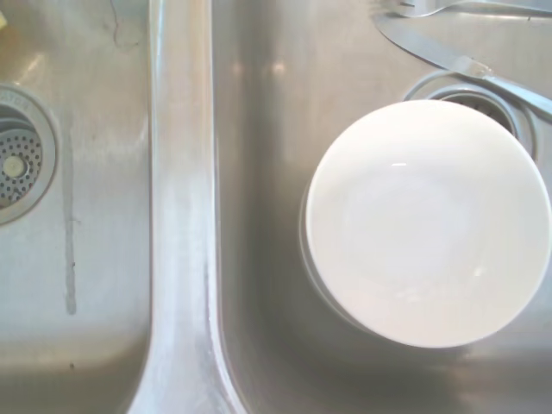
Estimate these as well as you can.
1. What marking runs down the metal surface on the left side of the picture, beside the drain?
A long, thin, darker grey streak runs down the metal.
2. Estimate how far from the lens the spot at pixel (391, 14) is. No need to be exact.
It's about 0.43 m away.
3. What distance separates the spot at pixel (479, 283) from the camera? No need to be exact.
0.33 m or so.
4. The spot at pixel (3, 229) or the white bowl at (427, 224): which one is nearer the camera?
That's the white bowl at (427, 224).
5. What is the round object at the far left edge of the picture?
A sink drain with a strainer
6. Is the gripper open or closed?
Can't tell, no gripper is visible
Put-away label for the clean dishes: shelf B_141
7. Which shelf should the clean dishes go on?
Shelf B_141
